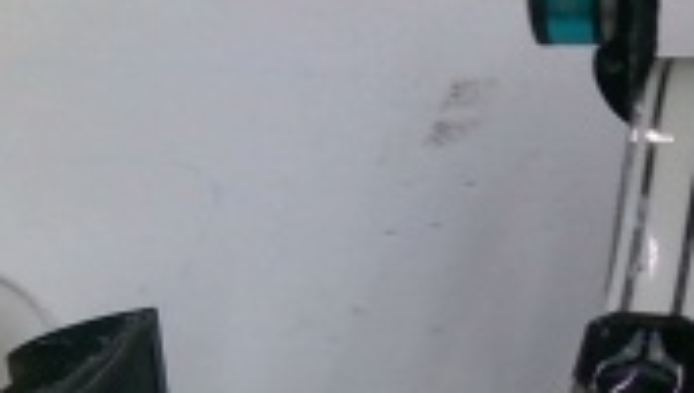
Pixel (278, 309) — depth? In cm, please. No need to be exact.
34 cm
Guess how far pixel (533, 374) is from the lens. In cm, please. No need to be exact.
30 cm
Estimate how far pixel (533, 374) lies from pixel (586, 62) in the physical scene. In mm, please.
188 mm
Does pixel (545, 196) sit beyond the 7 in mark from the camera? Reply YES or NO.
YES
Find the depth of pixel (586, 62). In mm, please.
427 mm
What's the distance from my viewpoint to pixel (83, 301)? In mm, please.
365 mm
